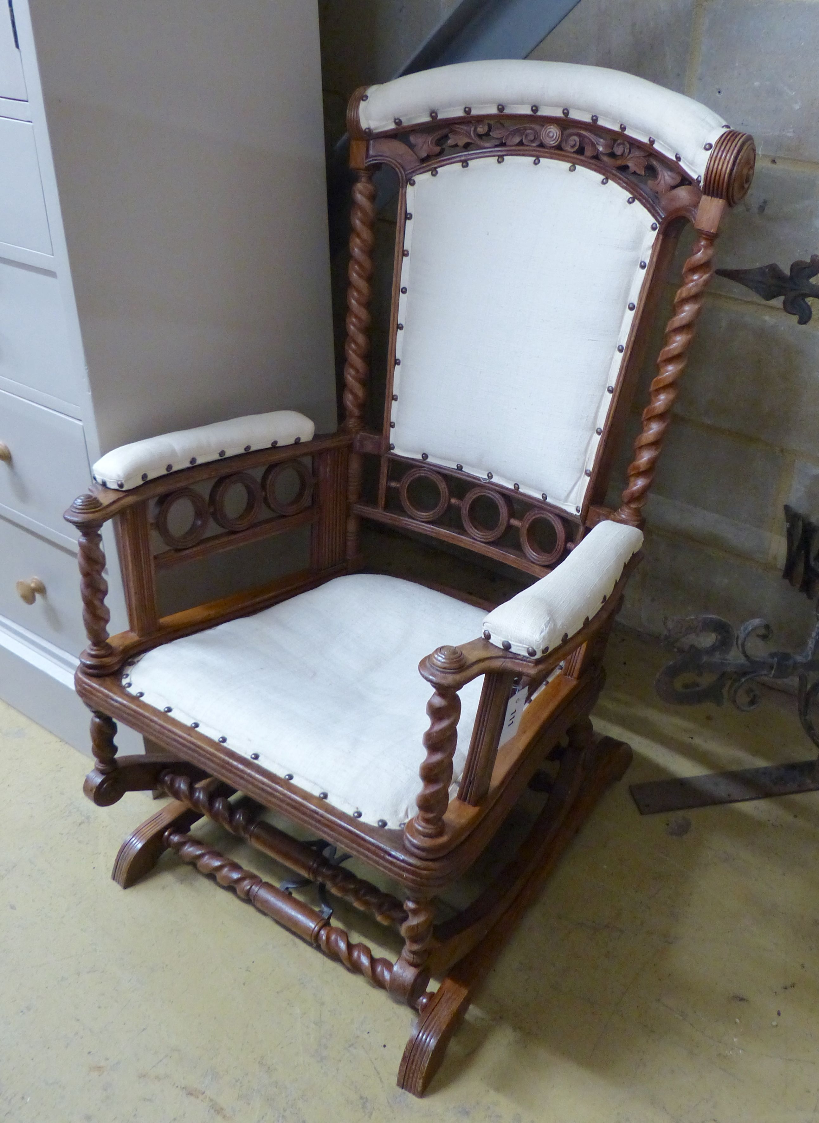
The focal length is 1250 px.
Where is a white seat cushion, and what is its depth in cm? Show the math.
Pixel: (324, 689)
Opposite edges: (125, 678), (479, 692)
Size in the image = sqrt((479 - 125)^2 + (692 - 678)^2) = 354 px
Physical size: about 45.7 cm
Depth = focal length * physical size / size in the image = 1250 * 45.7 / 354 = 161.4 cm
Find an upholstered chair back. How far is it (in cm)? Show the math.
Pixel: (528, 259)
Opposite edges: (498, 485), (555, 64)
Size in the image = sqrt((555 - 498)^2 + (485 - 64)^2) = 425 px
Physical size: about 57.1 cm
Depth = focal length * physical size / size in the image = 1250 * 57.1 / 425 = 167.9 cm
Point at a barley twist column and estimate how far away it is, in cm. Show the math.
Pixel: (358, 334)
Opposite edges: (352, 556), (365, 169)
Size in the image = sqrt((365 - 352)^2 + (556 - 169)^2) = 387 px
Physical size: about 56.9 cm
Depth = focal length * physical size / size in the image = 1250 * 56.9 / 387 = 183.8 cm
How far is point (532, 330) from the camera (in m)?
1.688
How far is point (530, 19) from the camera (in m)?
1.904
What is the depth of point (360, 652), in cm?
170.8
